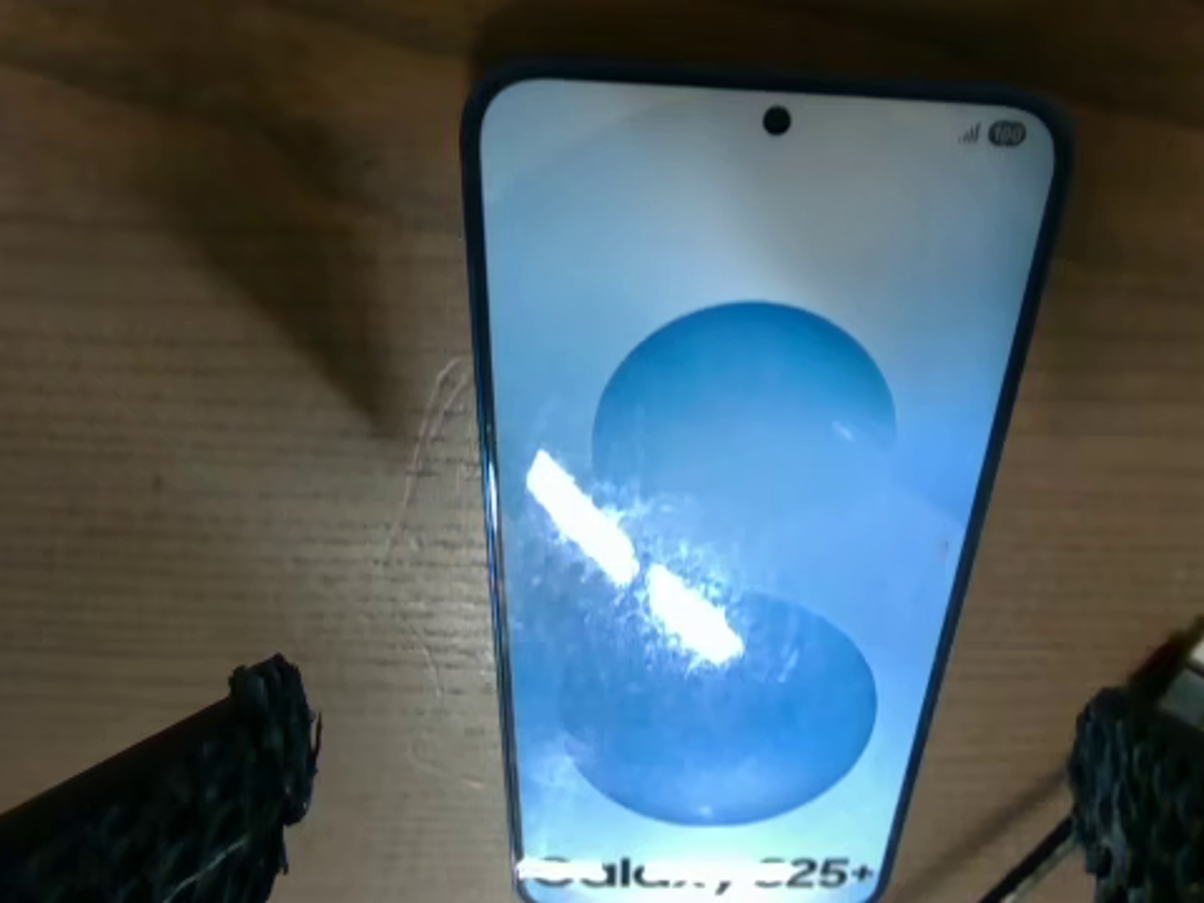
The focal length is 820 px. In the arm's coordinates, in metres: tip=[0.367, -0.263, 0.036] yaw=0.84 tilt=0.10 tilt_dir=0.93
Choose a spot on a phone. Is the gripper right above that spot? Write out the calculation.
Phone: at (761, 242)
Going straight down, the gripper lands at: (663, 573)
Error right in the picture ≈ 0.013 m
Error up in the picture ≈ 0.050 m
Picture right, in the arm's axes = (cos(yaw), sin(yaw)) = (cos(0.84), sin(0.84)) = (0.667, 0.745)
Picture up, in the arm's axes = (-sin(yaw), cos(yaw)) = (-0.745, 0.667)
Move = error right × picture right + error up × picture up = 0.013 × (0.667, 0.745) + 0.050 × (-0.745, 0.667) = (-0.029, 0.043) m
New position = tip + move = (0.367, -0.263) + (-0.029, 0.043) = (0.338, -0.220) m
Length of the move = √((-0.029)² + 0.043²) = 0.052 m
Lined up (within 0.02 m)? 0.052 ≥ 0.02, so no
